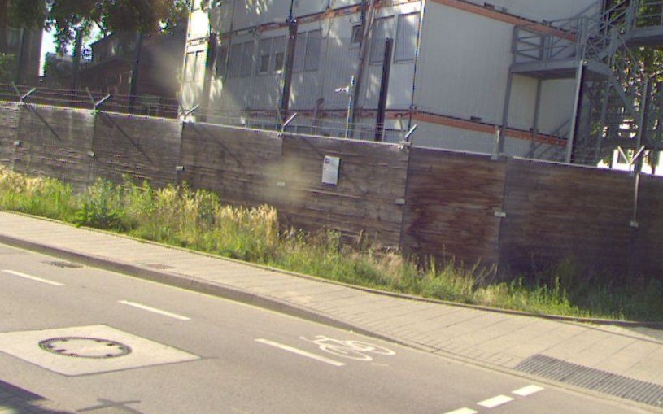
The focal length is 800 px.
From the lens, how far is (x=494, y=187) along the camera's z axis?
39.3 ft

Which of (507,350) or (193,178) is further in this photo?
(193,178)

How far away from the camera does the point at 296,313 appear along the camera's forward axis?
9.31 m

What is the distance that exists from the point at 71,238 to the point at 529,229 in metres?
7.18

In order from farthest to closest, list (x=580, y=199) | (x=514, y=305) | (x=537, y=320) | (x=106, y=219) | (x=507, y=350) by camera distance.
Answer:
1. (x=106, y=219)
2. (x=580, y=199)
3. (x=514, y=305)
4. (x=537, y=320)
5. (x=507, y=350)

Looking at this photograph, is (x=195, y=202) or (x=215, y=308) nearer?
(x=215, y=308)

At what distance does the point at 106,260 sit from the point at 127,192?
15.1 ft

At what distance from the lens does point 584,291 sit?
12.1 m

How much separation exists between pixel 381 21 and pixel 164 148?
25.9 feet

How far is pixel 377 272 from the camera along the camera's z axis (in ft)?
39.0

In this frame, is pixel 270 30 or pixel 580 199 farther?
pixel 270 30

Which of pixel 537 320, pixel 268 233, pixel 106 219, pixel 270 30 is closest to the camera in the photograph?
pixel 537 320

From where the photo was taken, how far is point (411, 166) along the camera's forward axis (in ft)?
40.6

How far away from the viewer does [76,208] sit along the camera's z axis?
50.6 ft

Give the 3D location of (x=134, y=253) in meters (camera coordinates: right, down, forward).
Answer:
(-2.86, 0.65, 11.96)

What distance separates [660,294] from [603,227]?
1313 mm

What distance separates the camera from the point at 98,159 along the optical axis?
53.9 feet

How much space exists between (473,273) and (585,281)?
1745 mm

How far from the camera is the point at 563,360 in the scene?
8.36 m

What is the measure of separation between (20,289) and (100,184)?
7714 mm

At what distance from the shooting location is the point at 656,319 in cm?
1115

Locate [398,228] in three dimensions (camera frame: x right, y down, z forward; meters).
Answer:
(1.05, 0.33, 12.49)

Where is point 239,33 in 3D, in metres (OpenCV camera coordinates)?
(-3.29, -6.01, 29.05)
